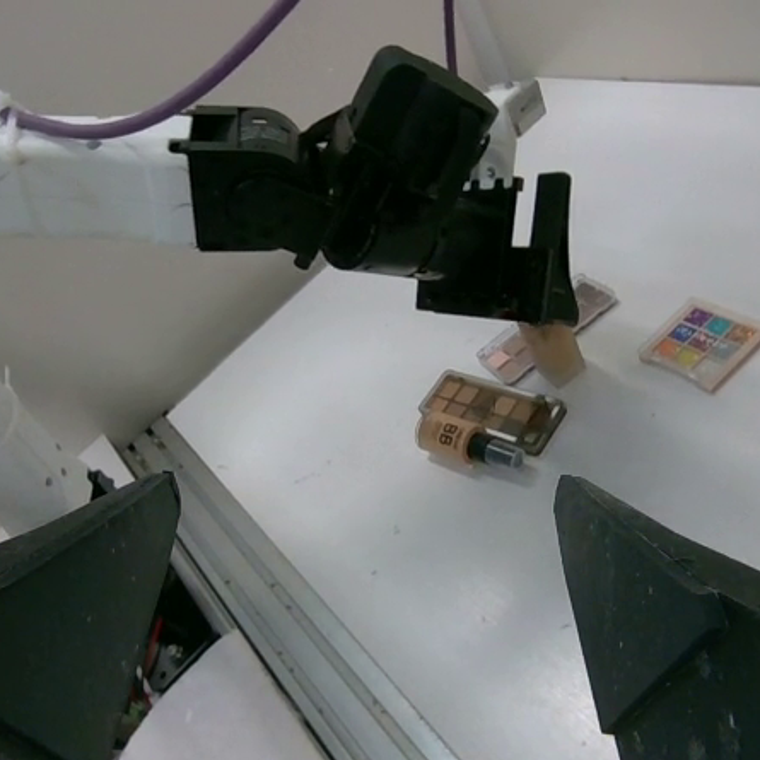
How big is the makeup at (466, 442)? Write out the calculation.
Actual size ≈ 9.6 cm
Edges: (416, 428), (523, 458)
Size in the image = √((523 − 416)² + (458 − 428)²) = 111 px
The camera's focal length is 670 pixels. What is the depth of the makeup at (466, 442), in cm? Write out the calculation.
Depth = focal length × actual size / size in the image = 670 × 9.6 / 111 = 57.9 cm
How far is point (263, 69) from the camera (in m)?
0.794
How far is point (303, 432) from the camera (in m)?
0.690
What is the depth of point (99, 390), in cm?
81.9
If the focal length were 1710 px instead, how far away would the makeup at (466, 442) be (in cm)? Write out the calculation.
Depth = focal length × actual size / size in the image = 1710 × 9.6 / 111 = 147.9 cm
